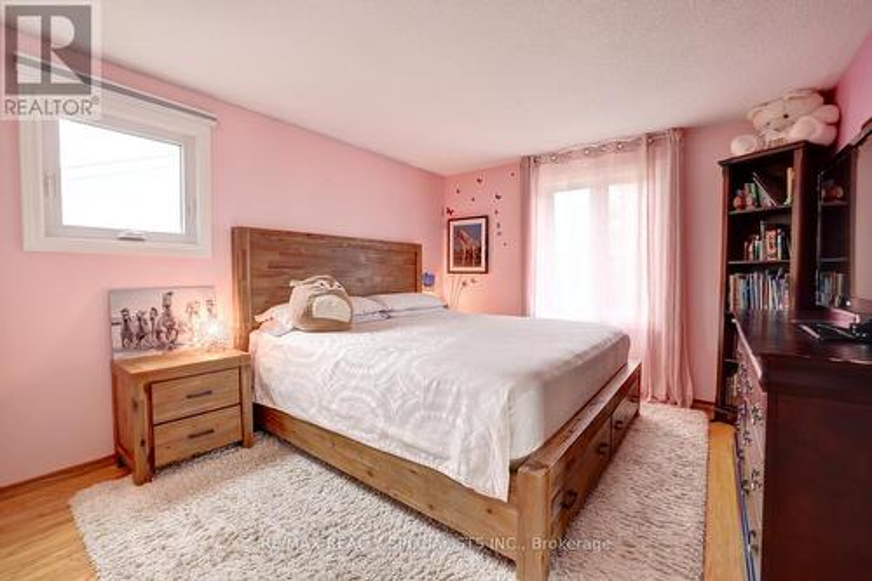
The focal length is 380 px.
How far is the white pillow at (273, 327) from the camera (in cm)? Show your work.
Endpoints: (261, 323), (289, 332)
True span ≈ 21.3 cm
Apparent span = √((289 - 261)² + (332 - 323)²) = 29 px
Distance = focal length × true span / apparent span = 380 × 21.3 / 29 = 279.1 cm
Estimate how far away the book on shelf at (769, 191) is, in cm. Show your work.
Endpoints: (759, 171), (774, 206)
True span ≈ 27.3 cm
Apparent span = √((774 - 759)² + (206 - 171)²) = 38 px
Distance = focal length × true span / apparent span = 380 × 27.3 / 38 = 273.0 cm
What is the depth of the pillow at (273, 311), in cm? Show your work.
Endpoints: (254, 316), (288, 311)
True span ≈ 25.5 cm
Apparent span = √((288 - 254)² + (316 - 311)²) = 34 px
Distance = focal length × true span / apparent span = 380 × 25.5 / 34 = 285.0 cm
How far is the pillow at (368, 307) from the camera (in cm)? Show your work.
Endpoints: (352, 308), (381, 305)
True span ≈ 25.4 cm
Apparent span = √((381 - 352)² + (308 - 305)²) = 29 px
Distance = focal length × true span / apparent span = 380 × 25.4 / 29 = 332.8 cm
